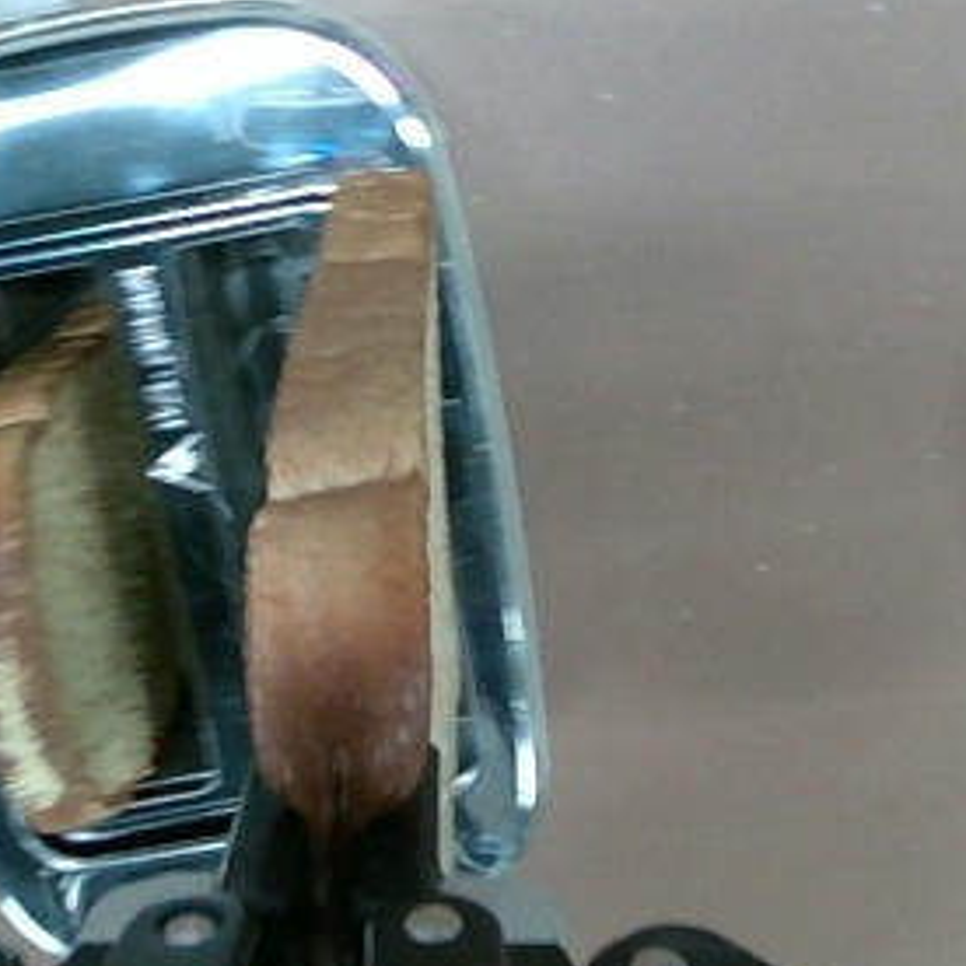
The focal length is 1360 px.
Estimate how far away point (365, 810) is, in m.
0.138
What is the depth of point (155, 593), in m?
0.347
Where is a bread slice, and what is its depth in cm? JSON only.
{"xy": [54, 568], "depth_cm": 30.2}
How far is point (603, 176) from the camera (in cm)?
50.7
